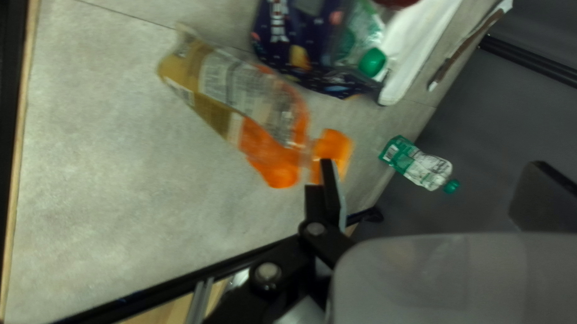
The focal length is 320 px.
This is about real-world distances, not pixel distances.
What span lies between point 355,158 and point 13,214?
1.657 ft

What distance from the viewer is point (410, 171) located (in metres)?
0.655

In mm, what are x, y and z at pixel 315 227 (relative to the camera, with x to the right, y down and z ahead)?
(9, 22, 108)

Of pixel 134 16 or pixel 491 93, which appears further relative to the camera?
pixel 491 93

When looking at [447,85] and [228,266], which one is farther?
[447,85]

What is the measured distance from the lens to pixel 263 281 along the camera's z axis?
0.094 m

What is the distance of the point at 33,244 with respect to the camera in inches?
10.11

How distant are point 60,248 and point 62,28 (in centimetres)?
18.8

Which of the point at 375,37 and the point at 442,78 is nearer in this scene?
the point at 375,37

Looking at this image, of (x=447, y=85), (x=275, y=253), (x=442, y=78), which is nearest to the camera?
(x=275, y=253)

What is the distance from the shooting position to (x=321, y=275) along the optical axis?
110 mm

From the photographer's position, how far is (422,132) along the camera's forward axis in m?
0.831

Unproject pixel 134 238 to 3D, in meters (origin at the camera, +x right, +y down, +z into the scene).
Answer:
(-0.158, 0.080, 0.331)

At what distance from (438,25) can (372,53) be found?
0.662 feet

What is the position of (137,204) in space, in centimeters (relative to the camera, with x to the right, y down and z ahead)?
(-14.4, 4.1, 30.7)

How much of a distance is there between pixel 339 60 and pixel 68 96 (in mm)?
186

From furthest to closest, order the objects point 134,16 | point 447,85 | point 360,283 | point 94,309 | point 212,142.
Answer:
point 447,85 → point 94,309 → point 212,142 → point 134,16 → point 360,283

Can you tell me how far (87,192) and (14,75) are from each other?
0.356ft

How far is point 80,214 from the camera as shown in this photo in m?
0.271

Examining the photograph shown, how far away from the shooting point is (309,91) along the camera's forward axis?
1.277 feet

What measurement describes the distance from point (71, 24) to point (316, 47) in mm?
153

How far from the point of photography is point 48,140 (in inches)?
8.63

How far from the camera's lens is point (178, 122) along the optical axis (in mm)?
284
